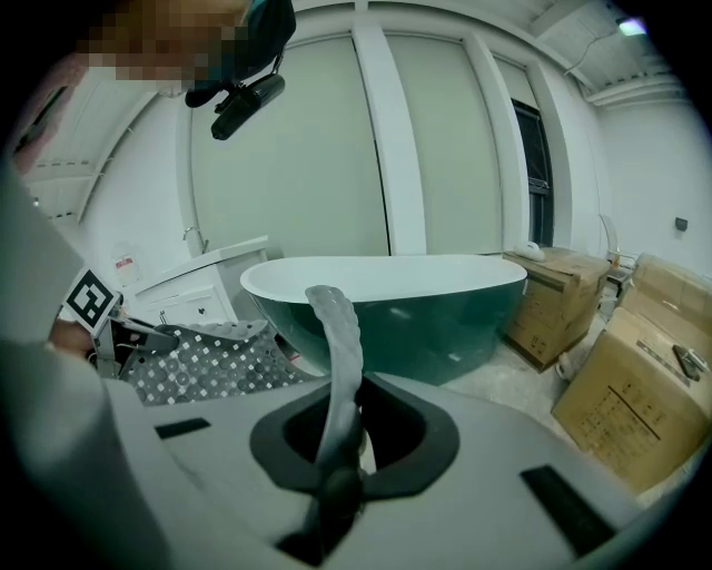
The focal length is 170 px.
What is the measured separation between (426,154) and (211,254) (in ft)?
4.717

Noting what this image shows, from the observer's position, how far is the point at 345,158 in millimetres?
1019

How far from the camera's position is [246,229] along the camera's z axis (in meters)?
1.160

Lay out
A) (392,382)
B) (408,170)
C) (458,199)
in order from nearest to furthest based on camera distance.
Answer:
(392,382), (408,170), (458,199)

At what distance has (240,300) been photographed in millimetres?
754

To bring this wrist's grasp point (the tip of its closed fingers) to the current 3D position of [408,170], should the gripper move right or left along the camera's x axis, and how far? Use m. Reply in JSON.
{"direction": "right", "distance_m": 0.323}

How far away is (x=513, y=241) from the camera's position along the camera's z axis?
1.087 m

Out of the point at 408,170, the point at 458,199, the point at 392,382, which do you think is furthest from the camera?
the point at 458,199

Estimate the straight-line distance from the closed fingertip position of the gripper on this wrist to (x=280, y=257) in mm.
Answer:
1324

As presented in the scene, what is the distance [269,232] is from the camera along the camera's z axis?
1.177 meters

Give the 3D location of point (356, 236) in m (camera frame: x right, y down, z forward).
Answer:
(-0.015, -0.368, 1.216)

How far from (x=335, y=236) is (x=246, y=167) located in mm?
904

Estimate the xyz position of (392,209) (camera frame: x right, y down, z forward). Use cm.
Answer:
(21.5, -49.0, 101.4)

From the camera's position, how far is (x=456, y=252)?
1.237m

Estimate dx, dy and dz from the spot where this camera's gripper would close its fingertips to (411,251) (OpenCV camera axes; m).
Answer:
(0.360, -0.290, 0.985)

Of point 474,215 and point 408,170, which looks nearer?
point 408,170

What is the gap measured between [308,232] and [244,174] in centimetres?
71.2

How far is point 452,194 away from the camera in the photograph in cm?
108.0

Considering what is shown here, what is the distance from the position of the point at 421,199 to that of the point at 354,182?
0.480 metres

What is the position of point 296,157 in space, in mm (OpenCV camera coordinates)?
(-446, -925, 996)

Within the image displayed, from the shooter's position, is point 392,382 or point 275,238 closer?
point 392,382

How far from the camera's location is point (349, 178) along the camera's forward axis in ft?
3.516

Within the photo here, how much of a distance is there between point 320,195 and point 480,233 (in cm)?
129.3

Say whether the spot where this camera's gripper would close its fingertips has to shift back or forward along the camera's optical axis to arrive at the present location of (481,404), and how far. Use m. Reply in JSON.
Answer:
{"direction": "back", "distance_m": 0.051}

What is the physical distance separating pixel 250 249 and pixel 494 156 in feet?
6.442

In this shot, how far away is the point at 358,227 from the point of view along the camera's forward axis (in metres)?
1.195
